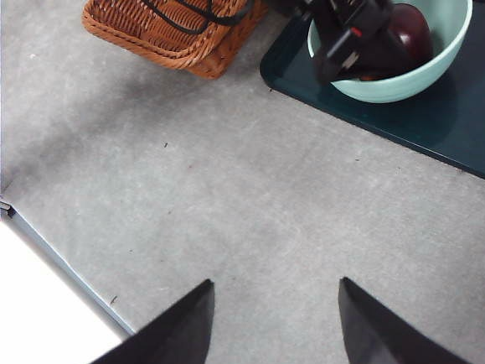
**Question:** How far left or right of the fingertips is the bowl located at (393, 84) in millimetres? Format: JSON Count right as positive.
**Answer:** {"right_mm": 82}

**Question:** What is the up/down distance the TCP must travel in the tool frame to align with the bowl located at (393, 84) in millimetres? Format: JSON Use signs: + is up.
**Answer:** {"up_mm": 52}

